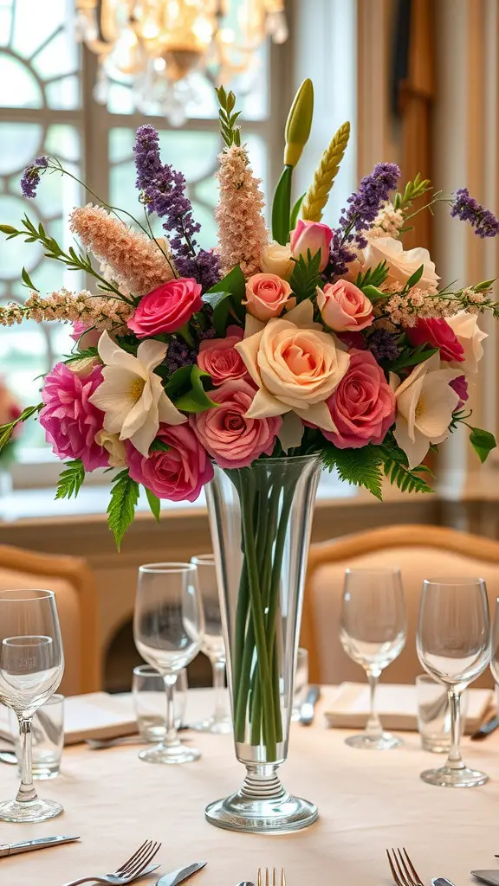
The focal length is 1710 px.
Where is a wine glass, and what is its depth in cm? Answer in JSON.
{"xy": [454, 658], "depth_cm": 173.3}
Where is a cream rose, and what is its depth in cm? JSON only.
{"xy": [294, 367], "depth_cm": 150.0}
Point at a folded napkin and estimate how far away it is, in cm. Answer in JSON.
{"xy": [395, 706], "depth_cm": 201.0}
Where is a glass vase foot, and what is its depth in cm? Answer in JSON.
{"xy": [262, 807], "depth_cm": 162.1}
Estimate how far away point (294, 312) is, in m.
1.543
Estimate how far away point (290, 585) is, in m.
1.612
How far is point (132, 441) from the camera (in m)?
1.523
